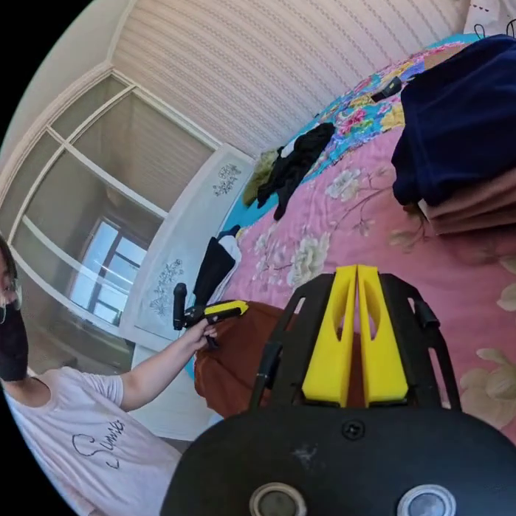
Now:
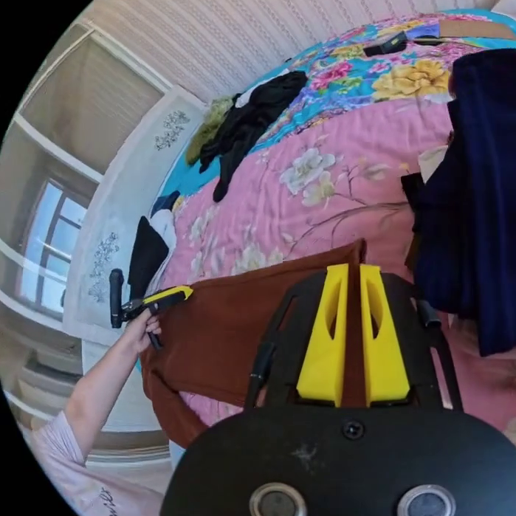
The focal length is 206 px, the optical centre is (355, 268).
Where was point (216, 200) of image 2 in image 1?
[277, 219]
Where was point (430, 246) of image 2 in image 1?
[398, 173]
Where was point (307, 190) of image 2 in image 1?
[343, 192]
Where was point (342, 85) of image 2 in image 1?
[360, 127]
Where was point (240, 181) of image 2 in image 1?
[295, 203]
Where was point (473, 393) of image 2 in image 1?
[462, 271]
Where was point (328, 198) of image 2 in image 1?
[357, 192]
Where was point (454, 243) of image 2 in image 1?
[407, 166]
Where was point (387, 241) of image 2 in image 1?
[394, 203]
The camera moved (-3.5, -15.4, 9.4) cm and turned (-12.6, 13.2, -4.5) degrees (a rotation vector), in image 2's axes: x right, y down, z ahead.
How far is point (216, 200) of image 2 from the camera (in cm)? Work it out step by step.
Same point in image 1: (277, 219)
Lens distortion: too large to triangulate
Estimated depth ≈ 44.2 cm
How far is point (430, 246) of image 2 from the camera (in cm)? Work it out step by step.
Same point in image 1: (398, 173)
Lens distortion: too large to triangulate
Estimated depth ≈ 12.5 cm
